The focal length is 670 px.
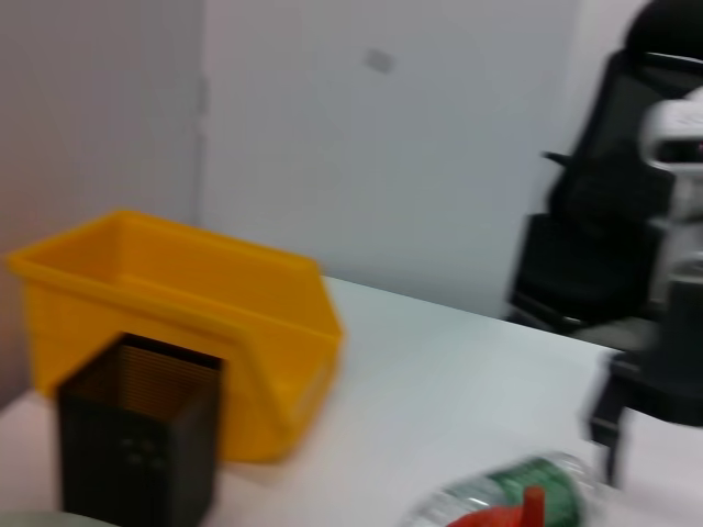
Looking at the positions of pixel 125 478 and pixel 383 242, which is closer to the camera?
pixel 125 478

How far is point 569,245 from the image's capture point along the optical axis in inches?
78.88

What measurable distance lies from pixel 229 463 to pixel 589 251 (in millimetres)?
1704

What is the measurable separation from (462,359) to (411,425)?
141mm

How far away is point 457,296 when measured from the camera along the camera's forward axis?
0.845 meters

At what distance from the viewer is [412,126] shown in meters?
0.768

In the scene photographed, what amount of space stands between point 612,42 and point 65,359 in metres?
2.117

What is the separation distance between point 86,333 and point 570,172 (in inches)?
77.90

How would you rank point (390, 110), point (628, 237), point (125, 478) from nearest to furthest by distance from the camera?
point (125, 478)
point (390, 110)
point (628, 237)

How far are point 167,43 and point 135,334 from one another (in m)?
0.356

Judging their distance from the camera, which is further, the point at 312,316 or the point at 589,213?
the point at 589,213

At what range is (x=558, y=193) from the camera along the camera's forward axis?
87.22 inches

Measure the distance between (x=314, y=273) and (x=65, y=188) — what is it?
0.229 metres

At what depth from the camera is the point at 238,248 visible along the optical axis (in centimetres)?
55.8

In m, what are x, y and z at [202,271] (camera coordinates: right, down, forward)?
(-0.121, 0.005, 0.573)

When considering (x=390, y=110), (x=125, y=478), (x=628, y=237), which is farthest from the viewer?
(x=628, y=237)

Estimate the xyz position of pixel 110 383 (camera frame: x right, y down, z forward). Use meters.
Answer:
(-0.143, 0.072, 0.413)

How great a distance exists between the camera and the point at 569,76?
2.222m

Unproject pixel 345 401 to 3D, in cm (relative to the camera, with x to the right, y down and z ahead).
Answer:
(0.2, 11.8, 58.3)

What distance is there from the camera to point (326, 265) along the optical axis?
852 mm

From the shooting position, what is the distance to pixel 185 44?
2.360ft

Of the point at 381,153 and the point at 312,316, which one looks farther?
the point at 381,153

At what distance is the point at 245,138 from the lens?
800 millimetres
